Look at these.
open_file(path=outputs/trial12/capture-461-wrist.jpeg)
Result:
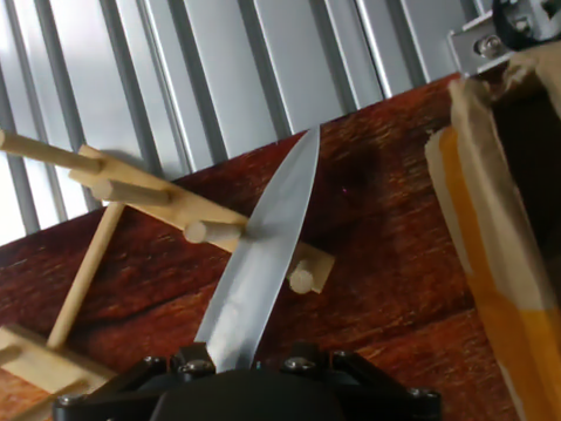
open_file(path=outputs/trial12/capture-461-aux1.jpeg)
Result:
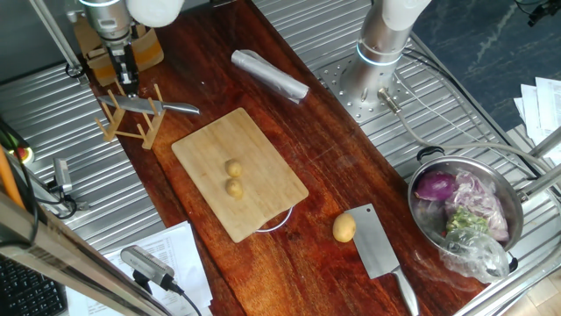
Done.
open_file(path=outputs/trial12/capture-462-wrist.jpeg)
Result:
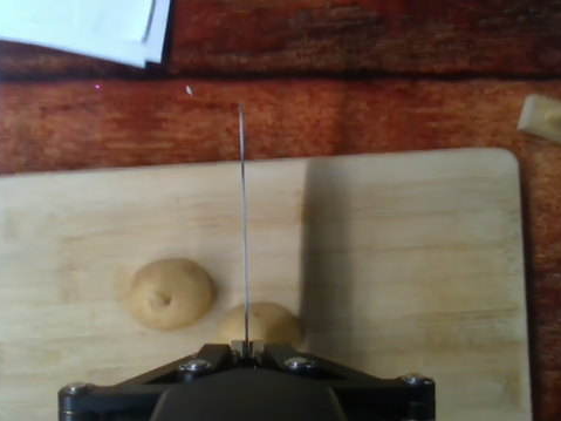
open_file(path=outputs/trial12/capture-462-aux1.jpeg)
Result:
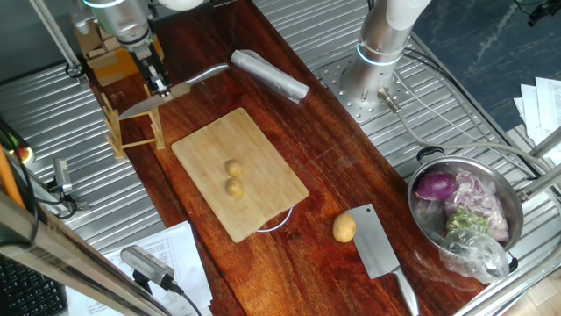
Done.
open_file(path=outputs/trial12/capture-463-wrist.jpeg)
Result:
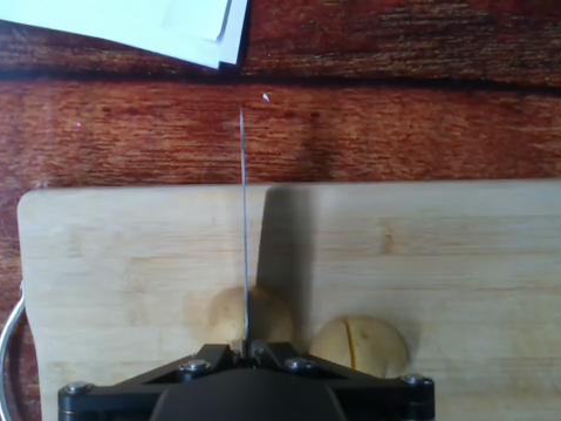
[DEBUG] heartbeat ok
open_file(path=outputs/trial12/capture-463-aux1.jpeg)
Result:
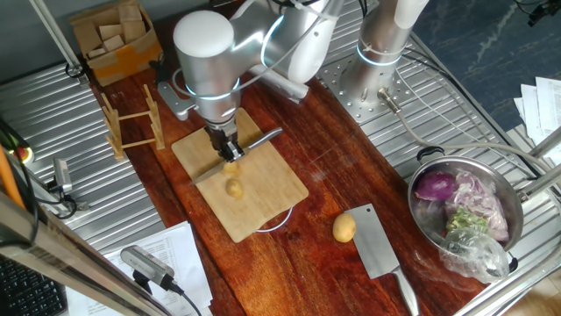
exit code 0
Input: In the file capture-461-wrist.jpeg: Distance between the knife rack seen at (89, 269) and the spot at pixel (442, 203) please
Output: Roughly 19.8 centimetres.
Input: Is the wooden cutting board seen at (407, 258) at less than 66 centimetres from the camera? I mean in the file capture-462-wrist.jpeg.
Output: yep
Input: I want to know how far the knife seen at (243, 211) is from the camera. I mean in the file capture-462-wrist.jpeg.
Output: 31.3 centimetres, roughly.
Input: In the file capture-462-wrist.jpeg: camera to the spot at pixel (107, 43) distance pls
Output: 32.4 centimetres.
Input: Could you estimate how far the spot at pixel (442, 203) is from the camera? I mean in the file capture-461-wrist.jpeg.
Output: Somewhere near 28.5 centimetres.
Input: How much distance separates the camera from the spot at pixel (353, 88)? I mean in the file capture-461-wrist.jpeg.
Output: Approximately 30.7 centimetres.
